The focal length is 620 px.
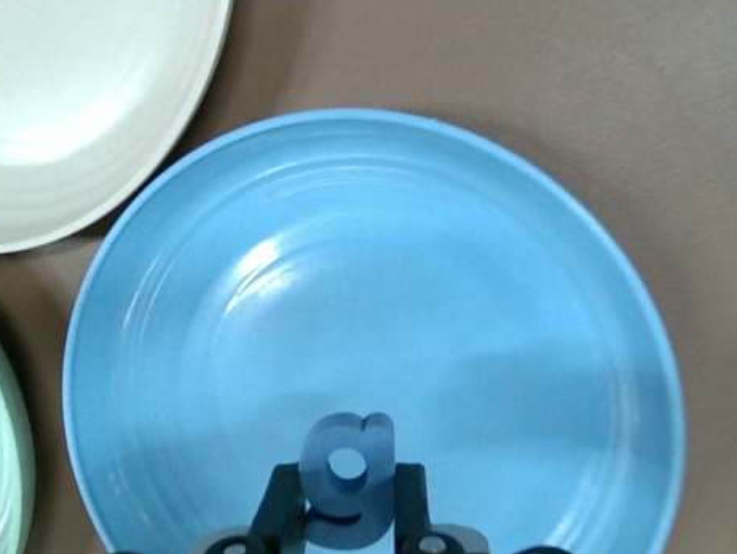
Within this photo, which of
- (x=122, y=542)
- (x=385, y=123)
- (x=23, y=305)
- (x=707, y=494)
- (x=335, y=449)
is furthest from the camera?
(x=23, y=305)

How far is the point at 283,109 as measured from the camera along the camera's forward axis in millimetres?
211

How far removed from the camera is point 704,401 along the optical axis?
19.5 centimetres

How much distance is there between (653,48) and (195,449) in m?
0.205

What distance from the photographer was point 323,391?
217 millimetres

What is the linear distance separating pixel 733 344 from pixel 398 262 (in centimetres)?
11.0

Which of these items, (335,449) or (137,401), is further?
(137,401)

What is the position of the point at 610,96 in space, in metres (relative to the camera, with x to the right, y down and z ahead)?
(0.075, -0.056, 0.188)

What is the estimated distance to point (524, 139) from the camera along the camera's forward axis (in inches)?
7.69

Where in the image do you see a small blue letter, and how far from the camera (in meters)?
[346, 454], 0.149 meters

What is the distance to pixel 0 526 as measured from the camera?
10.08 inches

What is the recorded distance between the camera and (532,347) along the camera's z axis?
0.646 ft

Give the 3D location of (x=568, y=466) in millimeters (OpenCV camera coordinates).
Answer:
(65, 62, 198)

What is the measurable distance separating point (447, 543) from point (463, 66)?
0.469ft

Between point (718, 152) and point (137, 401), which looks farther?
point (137, 401)

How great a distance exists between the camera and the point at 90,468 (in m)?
0.221

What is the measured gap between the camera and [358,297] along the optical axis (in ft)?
0.685

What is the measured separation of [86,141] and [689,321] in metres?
0.215
